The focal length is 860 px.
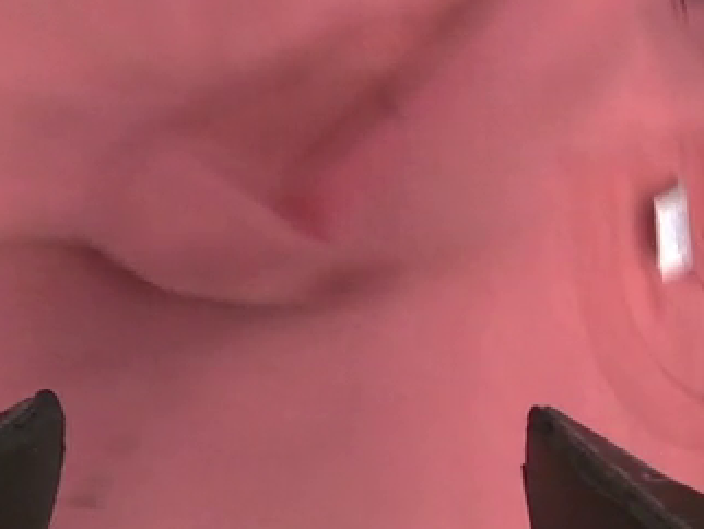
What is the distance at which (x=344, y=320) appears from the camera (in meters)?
0.246

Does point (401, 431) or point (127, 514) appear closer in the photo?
point (127, 514)

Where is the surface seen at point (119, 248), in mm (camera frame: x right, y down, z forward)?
(-57, -4, 210)

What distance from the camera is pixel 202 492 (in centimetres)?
22.9

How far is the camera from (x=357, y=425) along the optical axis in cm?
25.3

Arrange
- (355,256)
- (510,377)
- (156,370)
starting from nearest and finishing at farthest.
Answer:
(156,370) < (355,256) < (510,377)

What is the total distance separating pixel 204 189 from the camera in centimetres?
21.9

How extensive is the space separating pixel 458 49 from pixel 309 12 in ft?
0.144

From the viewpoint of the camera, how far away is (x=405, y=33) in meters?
0.246

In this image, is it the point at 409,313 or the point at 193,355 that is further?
the point at 409,313

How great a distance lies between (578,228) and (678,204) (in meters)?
0.048

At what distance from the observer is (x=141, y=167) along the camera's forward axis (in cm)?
21.0

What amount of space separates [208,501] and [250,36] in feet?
0.408

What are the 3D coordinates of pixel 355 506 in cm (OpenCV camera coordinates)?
(0.1, 7.4, 25.7)

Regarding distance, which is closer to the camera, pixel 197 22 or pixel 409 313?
pixel 197 22

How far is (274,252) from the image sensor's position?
23.1 centimetres

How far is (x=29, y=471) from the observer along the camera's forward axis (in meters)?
0.130

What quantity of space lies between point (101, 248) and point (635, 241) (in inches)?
7.43

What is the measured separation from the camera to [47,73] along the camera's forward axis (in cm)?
19.6

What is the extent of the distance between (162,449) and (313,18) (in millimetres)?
120

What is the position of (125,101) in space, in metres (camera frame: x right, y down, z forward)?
(-0.054, -0.039, 0.206)

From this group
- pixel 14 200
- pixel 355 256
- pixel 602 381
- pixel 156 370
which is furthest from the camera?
pixel 602 381

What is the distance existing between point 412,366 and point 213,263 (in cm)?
7.4
